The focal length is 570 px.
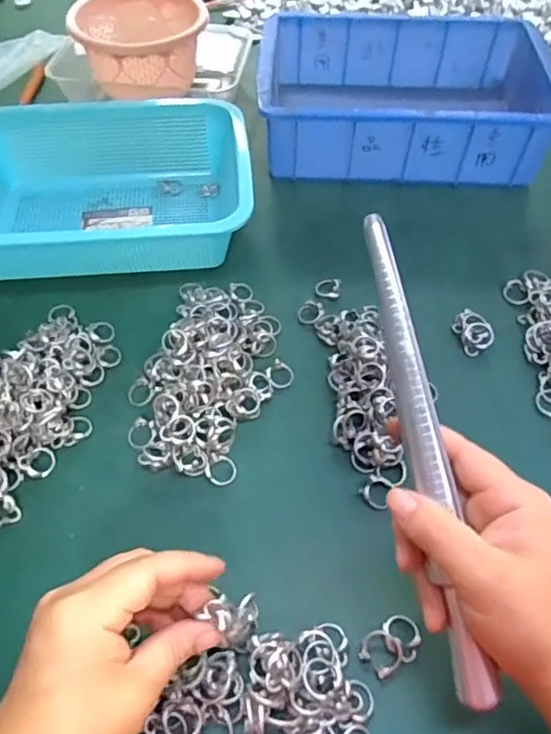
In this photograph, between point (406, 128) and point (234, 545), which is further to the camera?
point (406, 128)

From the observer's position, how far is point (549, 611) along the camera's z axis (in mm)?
252

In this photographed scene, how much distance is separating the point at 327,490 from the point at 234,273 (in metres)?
0.221

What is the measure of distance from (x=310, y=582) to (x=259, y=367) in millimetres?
162

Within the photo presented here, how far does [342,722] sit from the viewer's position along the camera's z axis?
1.028 ft

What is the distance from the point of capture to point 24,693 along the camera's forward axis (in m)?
0.247

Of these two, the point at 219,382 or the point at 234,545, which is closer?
the point at 234,545

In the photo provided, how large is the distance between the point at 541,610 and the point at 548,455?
0.643 ft

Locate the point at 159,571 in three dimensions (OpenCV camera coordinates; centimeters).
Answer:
(-5.5, 9.7, 27.5)

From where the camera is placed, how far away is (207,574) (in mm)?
290

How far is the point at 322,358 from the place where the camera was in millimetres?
459

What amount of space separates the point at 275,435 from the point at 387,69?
1.651ft

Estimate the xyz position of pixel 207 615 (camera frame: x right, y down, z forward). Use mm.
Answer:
(-35, 126, 295)

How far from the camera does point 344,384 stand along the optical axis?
0.434 metres

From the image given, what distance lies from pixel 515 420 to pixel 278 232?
0.279 metres

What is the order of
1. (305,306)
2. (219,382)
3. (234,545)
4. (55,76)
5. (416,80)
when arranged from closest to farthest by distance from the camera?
(234,545) → (219,382) → (305,306) → (55,76) → (416,80)

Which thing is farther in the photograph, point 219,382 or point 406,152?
point 406,152

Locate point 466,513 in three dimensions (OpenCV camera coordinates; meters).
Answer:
(0.095, 0.073, 0.289)

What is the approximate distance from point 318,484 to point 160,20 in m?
0.593

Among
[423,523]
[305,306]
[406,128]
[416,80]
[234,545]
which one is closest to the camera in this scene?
[423,523]

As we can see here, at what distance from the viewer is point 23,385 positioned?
0.416m

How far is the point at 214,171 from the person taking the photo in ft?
1.916

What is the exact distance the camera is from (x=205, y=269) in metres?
0.515
